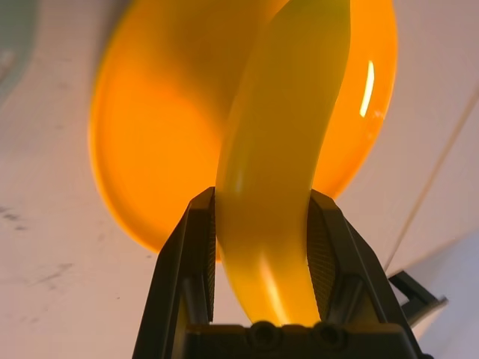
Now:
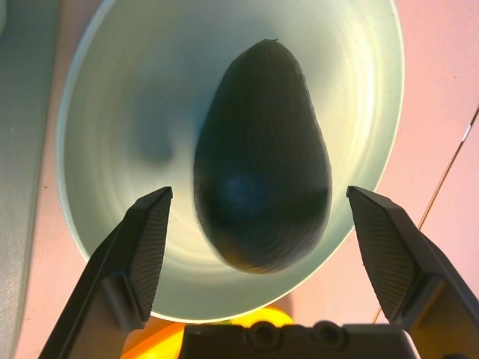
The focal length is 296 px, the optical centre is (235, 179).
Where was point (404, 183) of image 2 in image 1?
out of view
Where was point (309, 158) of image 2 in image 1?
out of view
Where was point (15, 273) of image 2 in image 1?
out of view
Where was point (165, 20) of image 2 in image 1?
out of view
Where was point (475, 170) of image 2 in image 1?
out of view
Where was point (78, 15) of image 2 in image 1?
out of view
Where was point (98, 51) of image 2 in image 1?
out of view
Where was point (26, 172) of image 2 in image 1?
out of view
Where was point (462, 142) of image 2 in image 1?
out of view
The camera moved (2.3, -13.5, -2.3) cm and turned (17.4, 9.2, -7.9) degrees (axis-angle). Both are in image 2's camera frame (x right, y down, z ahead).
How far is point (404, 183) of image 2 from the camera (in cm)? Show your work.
Same point in image 1: out of view, so can't triangulate
Depth ~ 28.2 cm
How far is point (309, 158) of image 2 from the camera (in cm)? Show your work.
Same point in image 1: out of view, so can't triangulate
Depth ~ 9.8 cm
